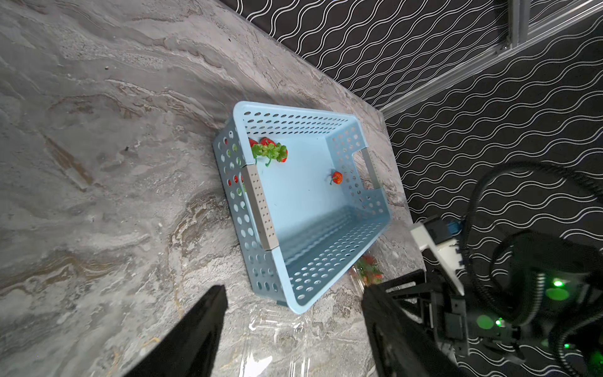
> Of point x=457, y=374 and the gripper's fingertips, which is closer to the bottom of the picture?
point x=457, y=374
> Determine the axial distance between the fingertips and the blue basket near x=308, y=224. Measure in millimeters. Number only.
230
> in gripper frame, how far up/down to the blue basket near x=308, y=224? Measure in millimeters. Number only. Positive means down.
141
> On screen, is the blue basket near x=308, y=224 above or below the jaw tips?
above
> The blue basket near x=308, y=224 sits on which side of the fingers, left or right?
right
